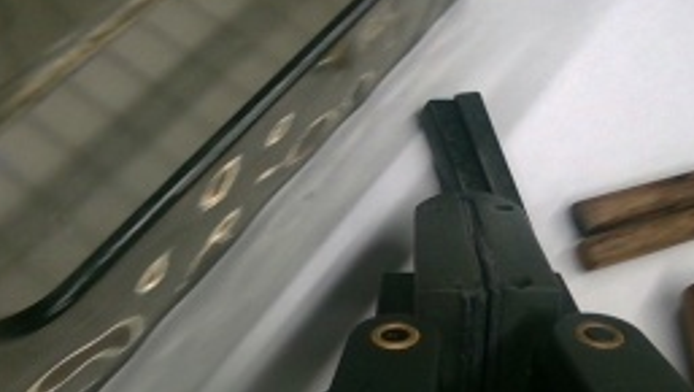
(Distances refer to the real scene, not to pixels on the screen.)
### Now find how far point column 455, row 196 is from point column 198, row 225.
42 mm

### Is it the case that point column 292, row 323 lies farther from the camera than point column 39, row 344?
yes

### Verify: point column 198, row 225 has smaller depth from the camera than point column 419, row 36.
yes

### Farther one, point column 595, row 79 or point column 455, row 196?
point column 595, row 79

### Give the depth of point column 263, row 44 relative to the camera.
134 mm

### If you stretched a string from point column 263, row 44 straight to point column 419, row 36, how long would it be?
35 mm

